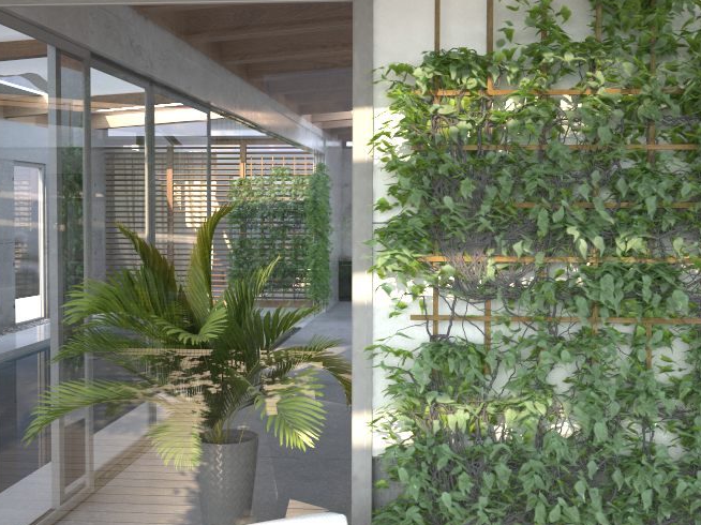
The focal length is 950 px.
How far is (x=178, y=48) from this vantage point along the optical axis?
3.84 m

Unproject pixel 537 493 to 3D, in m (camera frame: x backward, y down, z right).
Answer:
(-3.74, 0.91, 0.73)

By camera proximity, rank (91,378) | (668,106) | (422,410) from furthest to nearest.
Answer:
(91,378)
(422,410)
(668,106)

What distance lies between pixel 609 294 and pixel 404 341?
82 centimetres

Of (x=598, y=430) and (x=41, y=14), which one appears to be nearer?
(x=598, y=430)

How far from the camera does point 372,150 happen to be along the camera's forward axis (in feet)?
12.3

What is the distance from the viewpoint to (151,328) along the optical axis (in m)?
3.91

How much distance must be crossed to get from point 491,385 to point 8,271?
6.67 ft

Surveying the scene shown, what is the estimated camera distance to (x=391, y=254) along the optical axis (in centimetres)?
361

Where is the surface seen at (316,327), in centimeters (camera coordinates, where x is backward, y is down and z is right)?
(-384, 26, -14)

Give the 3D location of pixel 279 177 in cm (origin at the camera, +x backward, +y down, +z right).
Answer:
(-383, -34, -29)

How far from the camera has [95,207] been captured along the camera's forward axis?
3.91 meters

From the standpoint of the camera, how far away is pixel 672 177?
11.4 ft

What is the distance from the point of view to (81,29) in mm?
3879

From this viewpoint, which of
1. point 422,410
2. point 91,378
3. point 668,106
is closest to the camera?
point 668,106

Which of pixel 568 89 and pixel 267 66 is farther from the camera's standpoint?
pixel 267 66

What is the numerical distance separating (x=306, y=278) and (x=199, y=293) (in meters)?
0.44

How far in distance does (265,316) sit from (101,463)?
93 centimetres

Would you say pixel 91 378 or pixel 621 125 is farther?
pixel 91 378

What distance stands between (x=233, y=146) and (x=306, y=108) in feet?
1.09

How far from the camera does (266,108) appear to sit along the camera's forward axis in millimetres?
3818

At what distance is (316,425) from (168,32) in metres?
1.70

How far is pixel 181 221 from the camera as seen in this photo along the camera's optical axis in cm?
388
